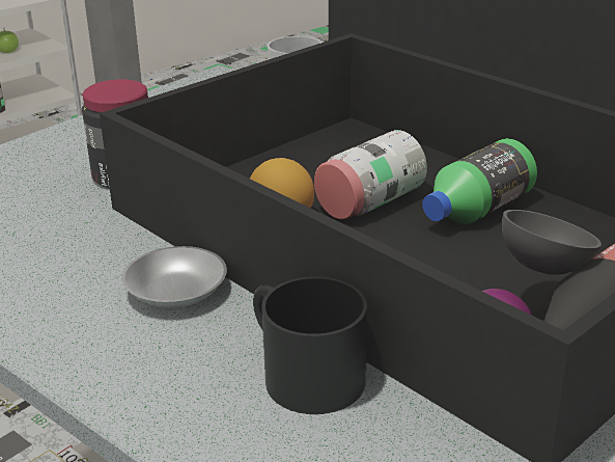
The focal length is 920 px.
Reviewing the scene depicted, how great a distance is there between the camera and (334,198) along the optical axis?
3.365ft

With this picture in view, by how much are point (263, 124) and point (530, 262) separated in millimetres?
484

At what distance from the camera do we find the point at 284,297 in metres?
0.793

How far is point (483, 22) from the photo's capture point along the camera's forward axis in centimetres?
148.6

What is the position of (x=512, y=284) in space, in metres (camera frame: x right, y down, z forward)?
(0.205, 0.054, 0.919)

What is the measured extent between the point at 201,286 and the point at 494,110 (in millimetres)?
428

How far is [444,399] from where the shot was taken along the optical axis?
29.85 inches

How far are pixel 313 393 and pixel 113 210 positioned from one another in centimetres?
43.1

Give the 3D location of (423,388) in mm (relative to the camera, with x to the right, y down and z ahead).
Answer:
(98, 132, 773)

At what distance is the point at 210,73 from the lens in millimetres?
1478

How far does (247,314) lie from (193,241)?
12.3cm

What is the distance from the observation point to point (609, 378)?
0.716 m

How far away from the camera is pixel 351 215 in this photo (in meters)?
1.016

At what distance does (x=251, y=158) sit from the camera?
46.78 inches

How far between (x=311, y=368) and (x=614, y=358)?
0.236m

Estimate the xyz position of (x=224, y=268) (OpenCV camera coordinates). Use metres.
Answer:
(-0.083, 0.037, 0.917)

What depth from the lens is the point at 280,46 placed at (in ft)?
4.429
